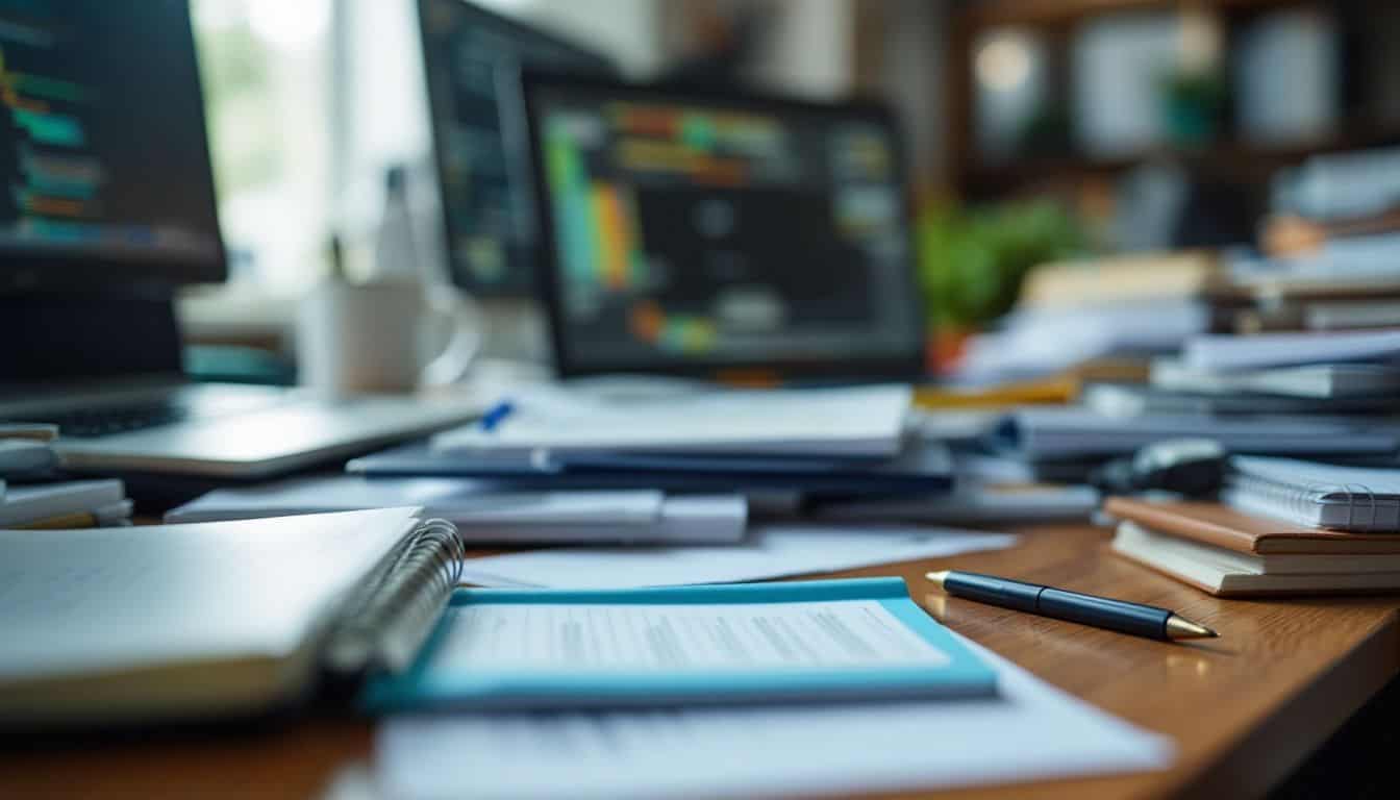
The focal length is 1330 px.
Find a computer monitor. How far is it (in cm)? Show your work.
Pixel: (721, 232)
Opposite edges: (536, 179), (915, 286)
Apparent span = √((915 − 536)² + (286 − 179)²) = 394 px
True span ≈ 33.6 cm
Depth = focal length × true span / apparent span = 1330 × 33.6 / 394 = 113.4 cm
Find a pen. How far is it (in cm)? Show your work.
Pixel: (1071, 607)
Opposite edges: (926, 576), (1217, 634)
Apparent span = √((1217 − 926)² + (634 − 576)²) = 297 px
True span ≈ 11.7 cm
Depth = focal length × true span / apparent span = 1330 × 11.7 / 297 = 52.4 cm
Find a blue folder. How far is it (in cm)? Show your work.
Pixel: (686, 684)
Opposite edges: (367, 684), (989, 667)
Apparent span = √((989 − 367)² + (684 − 667)²) = 622 px
True span ≈ 19.7 cm
Depth = focal length × true span / apparent span = 1330 × 19.7 / 622 = 42.1 cm
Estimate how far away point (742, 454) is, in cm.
70.0
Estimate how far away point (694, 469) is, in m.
0.696
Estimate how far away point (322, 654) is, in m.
0.408
